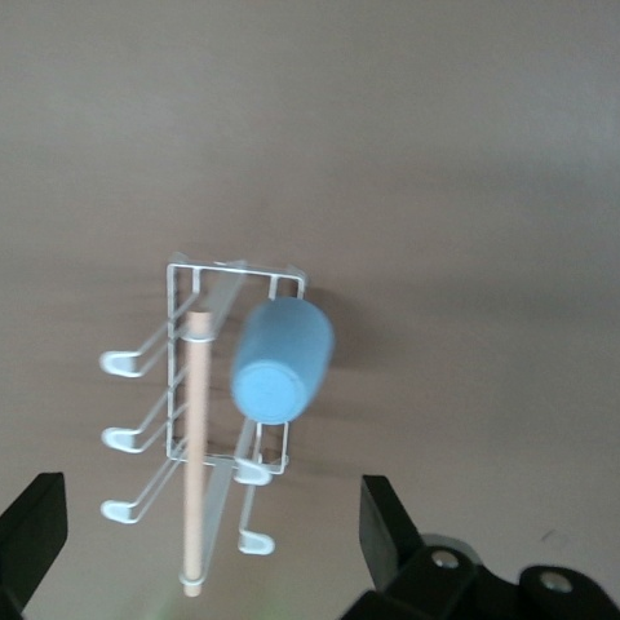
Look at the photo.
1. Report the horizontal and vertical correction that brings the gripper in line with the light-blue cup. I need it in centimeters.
4.2 centimeters to the right, 2.5 centimeters up.
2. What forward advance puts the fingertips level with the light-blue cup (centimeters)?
About 20.8 centimeters.
